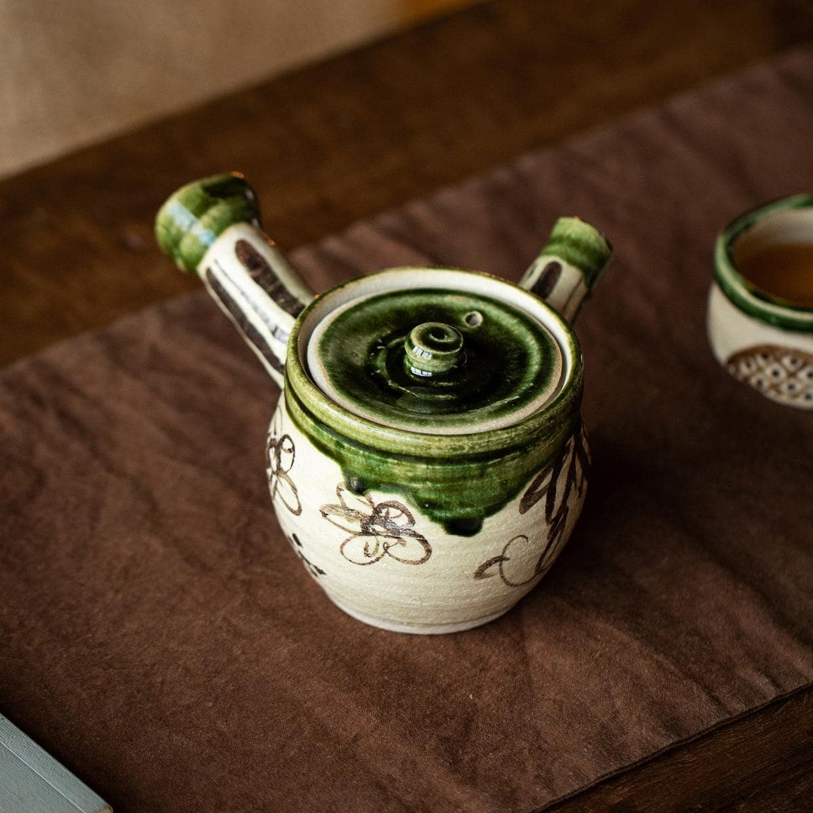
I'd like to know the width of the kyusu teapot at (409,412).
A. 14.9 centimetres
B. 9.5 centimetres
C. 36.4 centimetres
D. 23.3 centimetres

A

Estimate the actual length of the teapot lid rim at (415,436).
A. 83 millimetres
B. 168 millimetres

A

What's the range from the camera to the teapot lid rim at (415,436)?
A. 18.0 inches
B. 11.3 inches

A

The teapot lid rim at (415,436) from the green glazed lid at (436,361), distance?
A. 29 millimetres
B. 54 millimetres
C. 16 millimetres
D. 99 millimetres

A

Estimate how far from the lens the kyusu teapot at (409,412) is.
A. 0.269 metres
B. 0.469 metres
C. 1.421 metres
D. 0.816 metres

B

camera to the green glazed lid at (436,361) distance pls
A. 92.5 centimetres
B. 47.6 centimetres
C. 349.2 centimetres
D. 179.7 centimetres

B

